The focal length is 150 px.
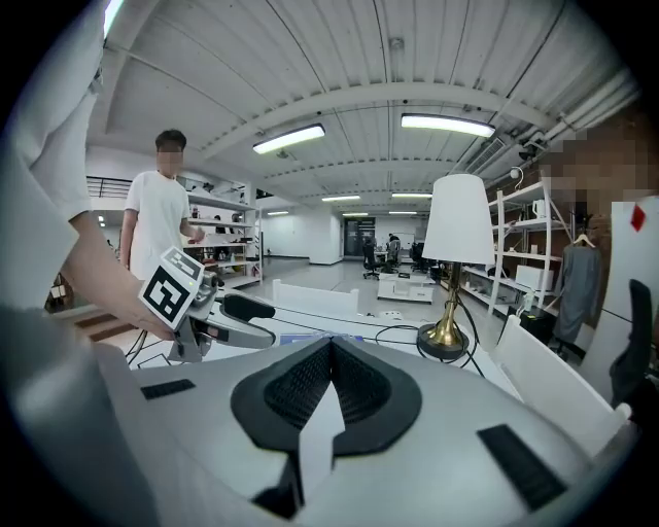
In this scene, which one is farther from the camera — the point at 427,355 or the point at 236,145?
the point at 236,145

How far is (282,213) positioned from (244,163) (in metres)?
2.704

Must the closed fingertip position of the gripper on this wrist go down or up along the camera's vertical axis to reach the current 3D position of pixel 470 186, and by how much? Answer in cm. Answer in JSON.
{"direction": "up", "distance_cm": 19.9}

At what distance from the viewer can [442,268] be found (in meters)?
3.767

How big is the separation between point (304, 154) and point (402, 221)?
387.9cm

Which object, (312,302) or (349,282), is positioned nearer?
(312,302)

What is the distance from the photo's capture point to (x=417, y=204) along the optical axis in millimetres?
4725

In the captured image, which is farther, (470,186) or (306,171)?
(306,171)

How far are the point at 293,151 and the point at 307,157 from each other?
0.351 metres

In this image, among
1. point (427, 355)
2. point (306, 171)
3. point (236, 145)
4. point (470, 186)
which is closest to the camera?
point (470, 186)

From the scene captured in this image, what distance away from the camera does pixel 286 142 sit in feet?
6.159

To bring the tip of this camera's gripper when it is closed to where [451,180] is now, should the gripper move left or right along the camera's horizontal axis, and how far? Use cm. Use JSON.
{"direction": "right", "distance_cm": 24.7}

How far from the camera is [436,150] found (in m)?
2.258

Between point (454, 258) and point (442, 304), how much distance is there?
2.994 m

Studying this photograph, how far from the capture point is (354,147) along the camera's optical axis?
2573mm

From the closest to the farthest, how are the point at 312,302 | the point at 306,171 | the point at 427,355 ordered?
the point at 427,355 → the point at 312,302 → the point at 306,171

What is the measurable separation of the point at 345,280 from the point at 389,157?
319.4 cm

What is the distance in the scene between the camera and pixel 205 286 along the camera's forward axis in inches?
7.50

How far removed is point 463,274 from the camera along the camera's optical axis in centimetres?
316.5

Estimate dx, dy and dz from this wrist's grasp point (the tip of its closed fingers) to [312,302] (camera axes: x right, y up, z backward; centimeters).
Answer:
(-7.0, -9.8, -46.8)

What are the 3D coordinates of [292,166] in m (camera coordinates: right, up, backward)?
(-0.958, 2.311, -3.319)

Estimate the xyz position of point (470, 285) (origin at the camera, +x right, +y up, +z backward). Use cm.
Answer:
(308.5, -52.7, -279.7)

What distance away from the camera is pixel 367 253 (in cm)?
436.9

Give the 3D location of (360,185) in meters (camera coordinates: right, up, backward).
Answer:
(0.882, 2.407, -4.544)

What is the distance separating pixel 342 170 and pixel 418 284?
3083mm

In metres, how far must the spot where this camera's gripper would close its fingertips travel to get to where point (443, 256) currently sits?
0.283

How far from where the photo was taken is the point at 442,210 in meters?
0.271
